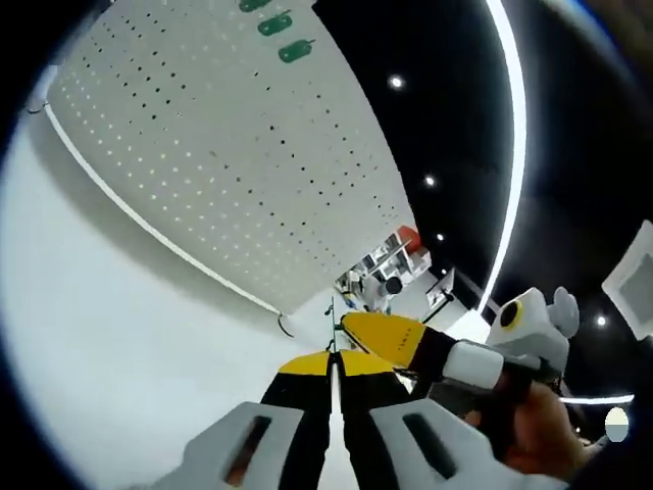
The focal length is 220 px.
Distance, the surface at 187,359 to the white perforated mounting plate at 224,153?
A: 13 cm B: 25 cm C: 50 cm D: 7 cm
B

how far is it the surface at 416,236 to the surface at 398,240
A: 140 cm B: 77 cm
A

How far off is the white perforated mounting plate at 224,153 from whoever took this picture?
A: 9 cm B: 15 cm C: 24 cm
C

